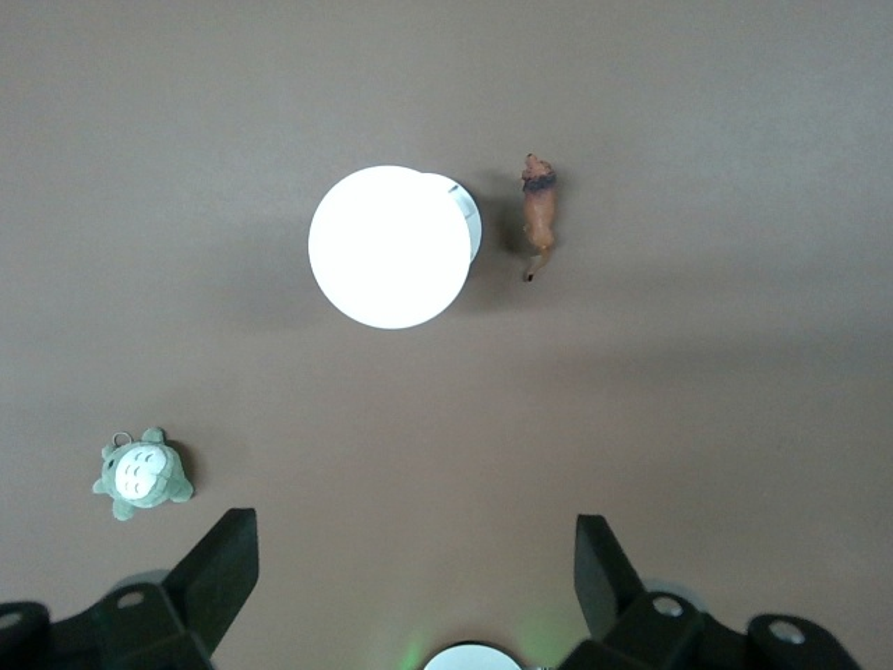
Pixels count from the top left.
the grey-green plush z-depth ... 619 mm
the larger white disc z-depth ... 387 mm
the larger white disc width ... 116 mm
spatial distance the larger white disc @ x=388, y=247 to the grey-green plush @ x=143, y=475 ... 447 mm
